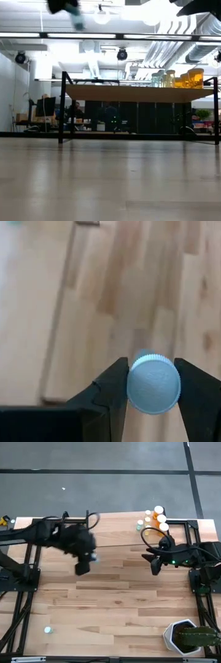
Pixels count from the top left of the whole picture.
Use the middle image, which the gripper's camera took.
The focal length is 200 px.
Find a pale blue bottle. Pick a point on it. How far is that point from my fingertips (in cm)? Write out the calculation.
Where the fingertips would meet: pixel (154, 368), depth ≈ 11.0 cm
Pale blue bottle: pixel (153, 383), depth ≈ 8.5 cm
Ahead = object depth - fingertip depth = 8.5 - 11.0 = -2.5 cm
Right of the fingertips ≈ -0.3 cm
Down from the fingertips ≈ 0.3 cm
Straight-line distance = √(ahead² + right² + down²) = √((-2.5)² + (-0.3)² + 0.3²) = 2.5 cm
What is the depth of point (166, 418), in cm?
36.3
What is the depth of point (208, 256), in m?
0.454
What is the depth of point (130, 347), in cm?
39.2
